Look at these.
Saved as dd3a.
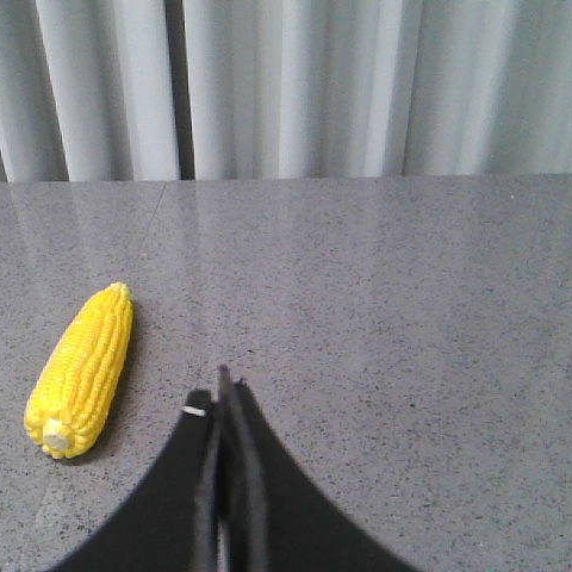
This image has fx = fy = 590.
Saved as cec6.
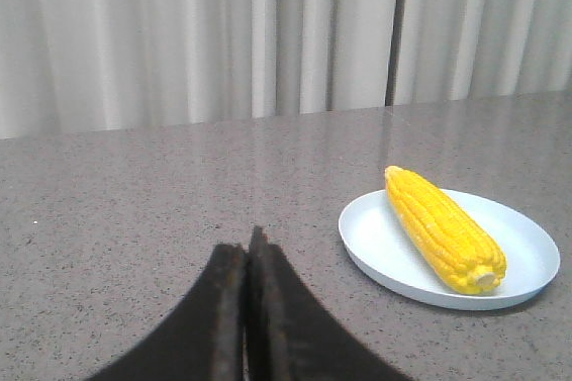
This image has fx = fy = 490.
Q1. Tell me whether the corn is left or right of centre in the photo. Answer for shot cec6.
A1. right

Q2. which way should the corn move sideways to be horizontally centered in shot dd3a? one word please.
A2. right

